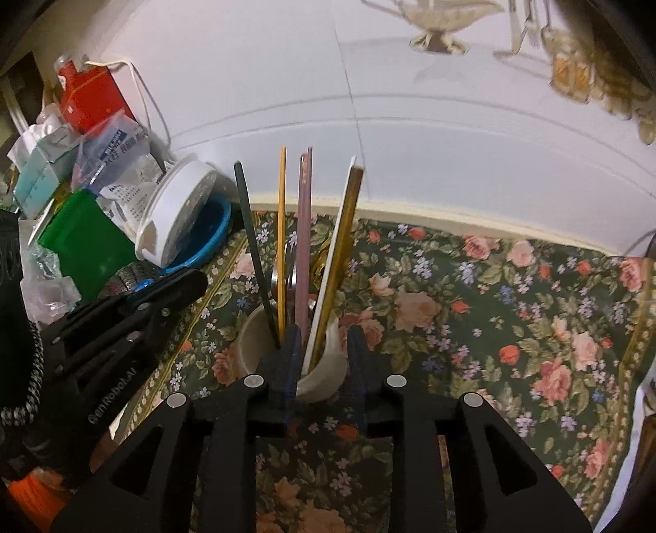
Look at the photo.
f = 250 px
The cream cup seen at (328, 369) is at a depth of 18.6 centimeters.
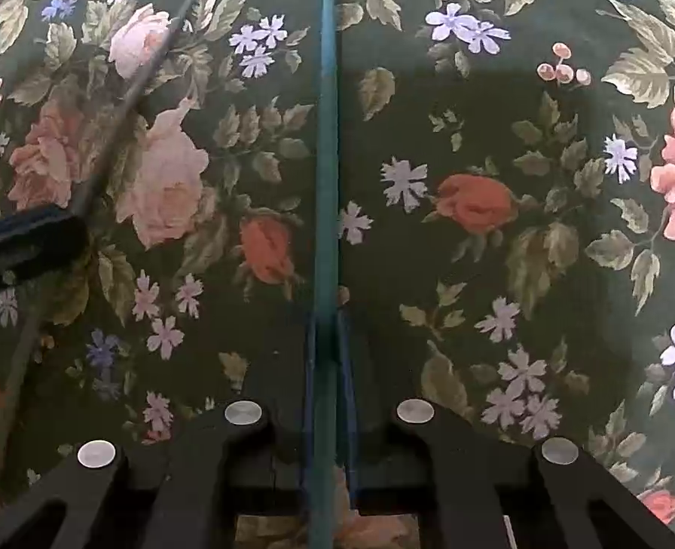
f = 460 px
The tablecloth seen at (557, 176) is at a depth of 12.9 centimeters.
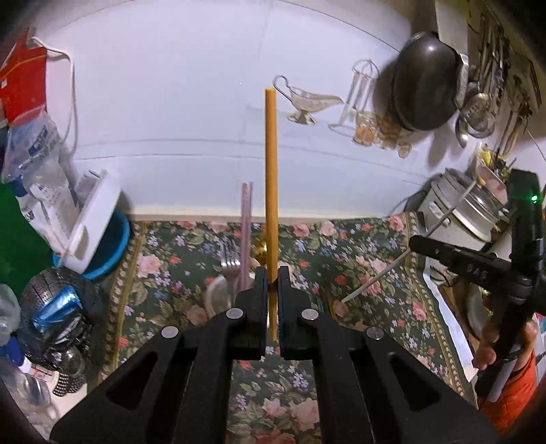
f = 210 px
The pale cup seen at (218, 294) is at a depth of 26.1 centimeters.
